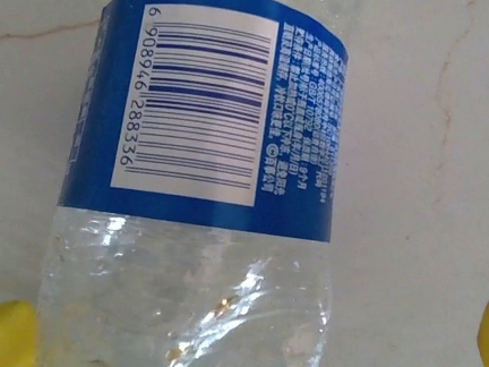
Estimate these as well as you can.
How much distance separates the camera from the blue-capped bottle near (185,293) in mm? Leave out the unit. 75
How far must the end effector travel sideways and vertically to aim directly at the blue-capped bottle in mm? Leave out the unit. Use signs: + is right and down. -13, -19
